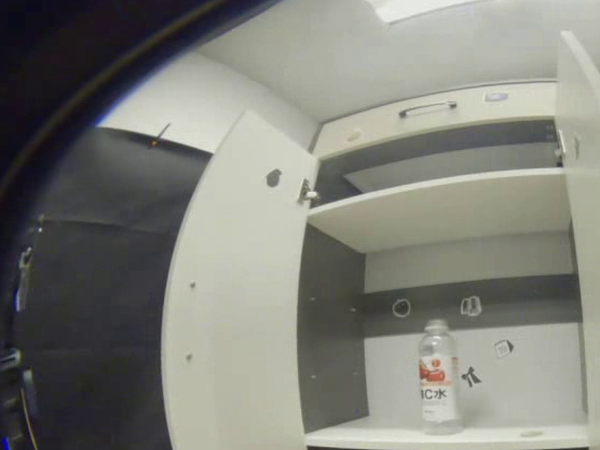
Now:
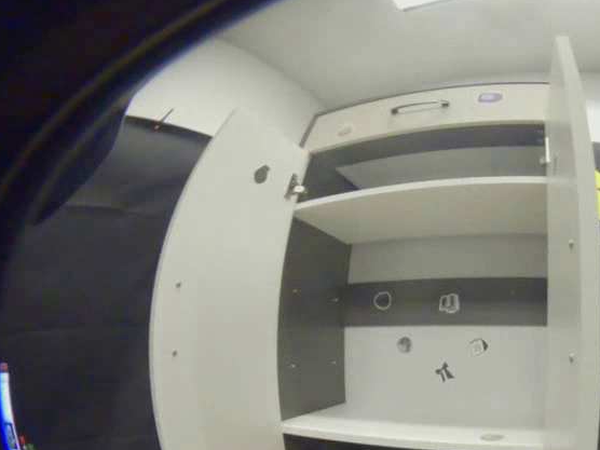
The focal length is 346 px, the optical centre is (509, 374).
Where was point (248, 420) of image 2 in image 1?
[270, 432]
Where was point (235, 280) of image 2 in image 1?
[251, 284]
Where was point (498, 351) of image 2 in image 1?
[525, 351]
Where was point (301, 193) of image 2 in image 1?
[314, 198]
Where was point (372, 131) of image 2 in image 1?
[382, 134]
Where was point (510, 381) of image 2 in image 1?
[540, 381]
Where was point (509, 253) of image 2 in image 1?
[528, 252]
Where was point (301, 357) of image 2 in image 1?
[322, 367]
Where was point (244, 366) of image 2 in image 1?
[263, 374]
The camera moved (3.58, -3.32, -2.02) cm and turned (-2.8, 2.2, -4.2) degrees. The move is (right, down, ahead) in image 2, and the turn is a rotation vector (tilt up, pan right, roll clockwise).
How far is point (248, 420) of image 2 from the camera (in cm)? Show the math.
In image 1: (270, 432)
Lens distortion: too large to triangulate
Estimated depth ≈ 44.3 cm
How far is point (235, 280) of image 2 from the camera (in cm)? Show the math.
In image 1: (251, 284)
Lens distortion: too large to triangulate
Estimated depth ≈ 38.1 cm
